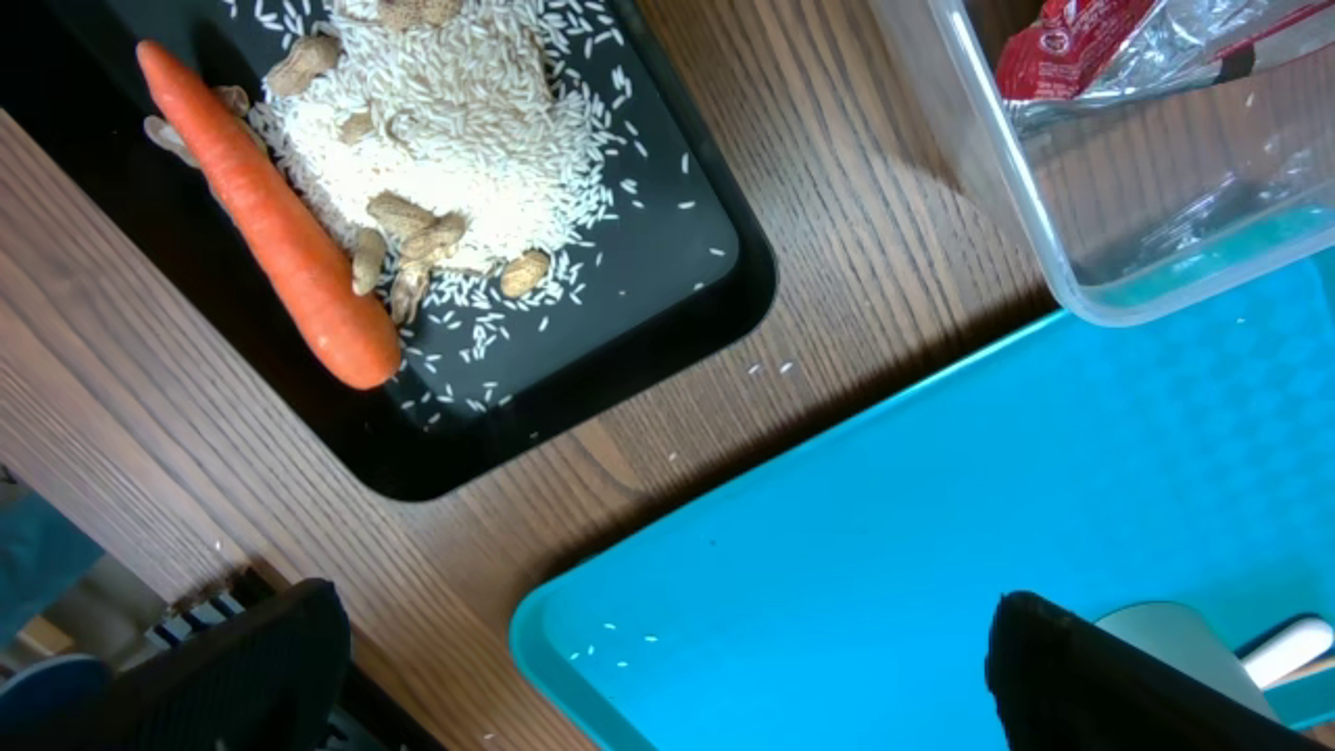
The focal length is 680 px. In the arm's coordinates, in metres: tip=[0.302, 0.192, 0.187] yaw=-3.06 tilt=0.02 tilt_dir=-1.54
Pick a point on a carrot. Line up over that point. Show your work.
Carrot: pixel (345, 326)
Spot straight below the gripper: (668, 254)
Offset right in the image ≈ -0.122 m
Offset up in the image ≈ -0.021 m
Image right, in the arm's axes = (cos(yaw), sin(yaw)) = (cos(-3.06), sin(-3.06)) = (-0.997, -0.082)
Image up, in the arm's axes = (-sin(yaw), cos(yaw)) = (0.082, -0.997)
Move = offset right × image right + offset up × image up = -0.122 × (-0.997, -0.082) + (-0.021) × (0.082, -0.997) = (0.120, 0.031) m
Goal = tip + move = (0.302, 0.192) + (0.120, 0.031) = (0.422, 0.223) m
Distance to move = √(0.120² + 0.031²) = 0.124 m
Lined up before moving (within 0.02 m)? 0.124 ≥ 0.02, so no
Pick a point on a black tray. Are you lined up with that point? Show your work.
Black tray: pixel (674, 299)
Spot straight below the gripper: (668, 254)
Offset right in the image ≈ 0.003 m
Offset up in the image ≈ -0.018 m
Image right, in the arm's axes = (cos(yaw), sin(yaw)) = (cos(-3.06), sin(-3.06)) = (-0.997, -0.082)
Image up, in the arm's axes = (-sin(yaw), cos(yaw)) = (0.082, -0.997)
Move = offset right × image right + offset up × image up = 0.003 × (-0.997, -0.082) + (-0.018) × (0.082, -0.997) = (-0.004, 0.018) m
Goal = tip + move = (0.302, 0.192) + (-0.004, 0.018) = (0.298, 0.210) m
Distance to move = √((-0.004)² + 0.018²) = 0.018 m
Lined up (within 0.02 m)? 0.018 < 0.02, so yes
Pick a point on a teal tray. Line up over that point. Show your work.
Teal tray: pixel (1096, 470)
Spot straight below the gripper: (668, 254)
Offset right in the image ≈ 0.199 m
Offset up in the image ≈ -0.100 m
Image right, in the arm's axes = (cos(yaw), sin(yaw)) = (cos(-3.06), sin(-3.06)) = (-0.997, -0.082)
Image up, in the arm's axes = (-sin(yaw), cos(yaw)) = (0.082, -0.997)
Move = offset right × image right + offset up × image up = 0.199 × (-0.997, -0.082) + (-0.100) × (0.082, -0.997) = (-0.207, 0.083) m
Goal = tip + move = (0.302, 0.192) + (-0.207, 0.083) = (0.095, 0.275) m
Distance to move = √((-0.207)² + 0.083²) = 0.223 m
Lined up before moving (within 0.02 m)? 0.223 ≥ 0.02, so no
